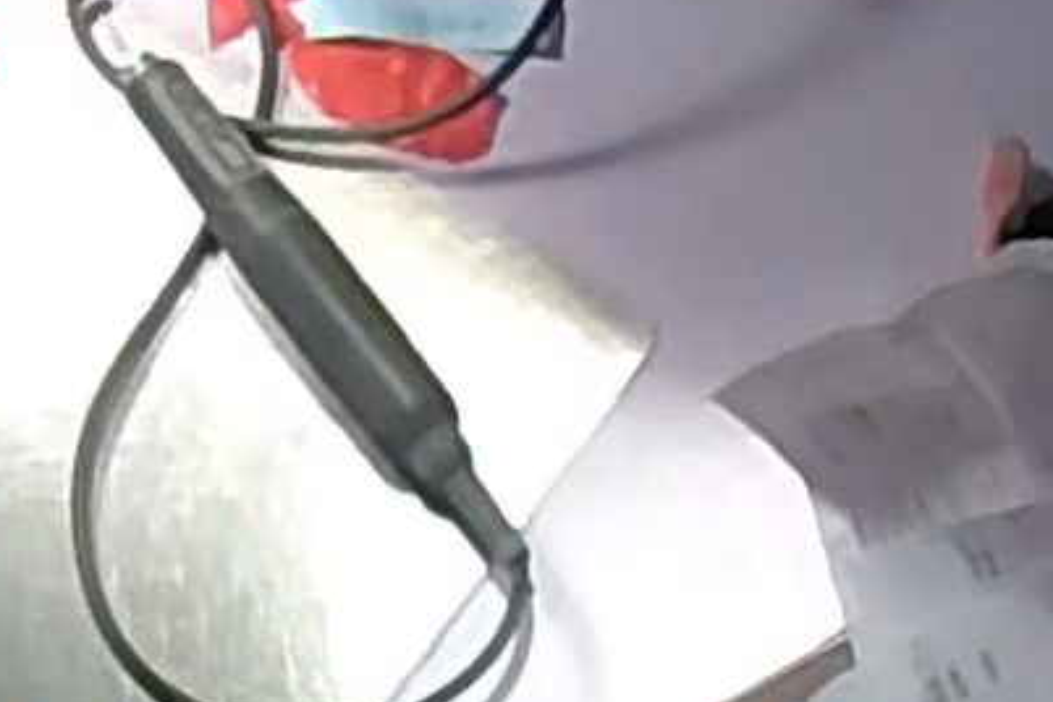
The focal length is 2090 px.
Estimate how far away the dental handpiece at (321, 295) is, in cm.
60.0
